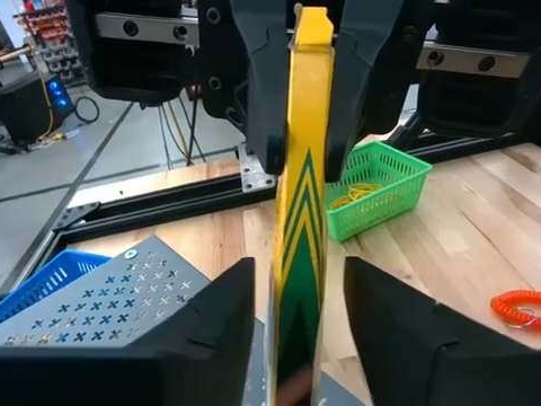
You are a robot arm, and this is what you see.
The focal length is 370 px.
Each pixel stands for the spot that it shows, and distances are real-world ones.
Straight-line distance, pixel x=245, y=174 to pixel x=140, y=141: 3163 mm.
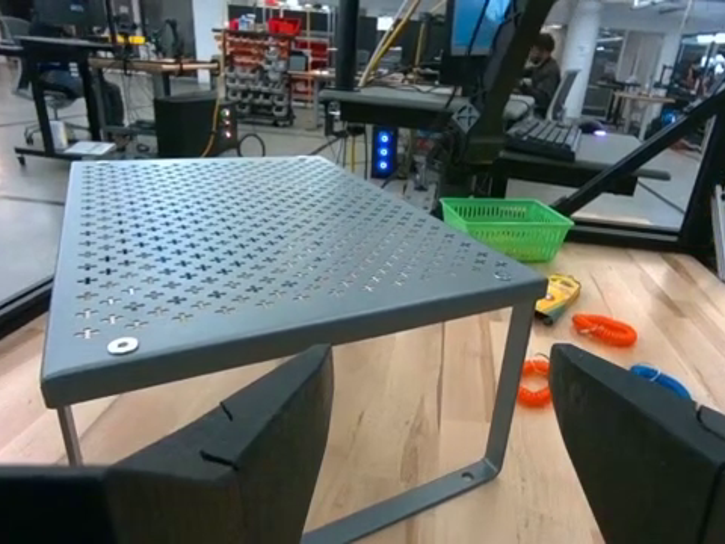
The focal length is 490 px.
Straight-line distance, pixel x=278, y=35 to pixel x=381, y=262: 4371 mm.
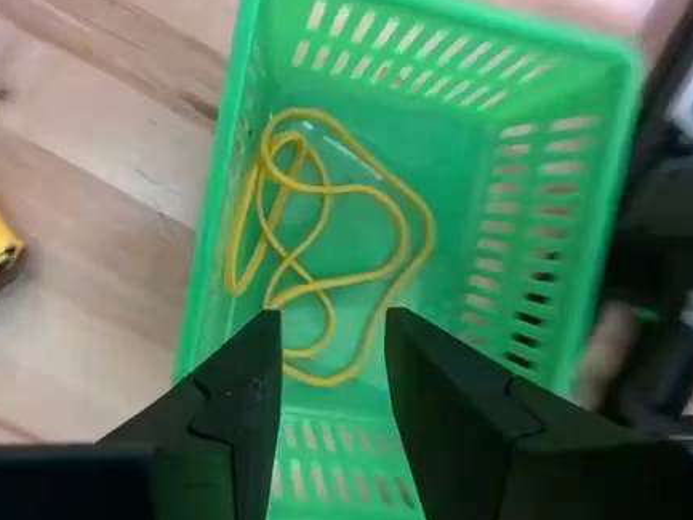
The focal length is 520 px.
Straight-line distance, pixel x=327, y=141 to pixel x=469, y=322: 86 mm.
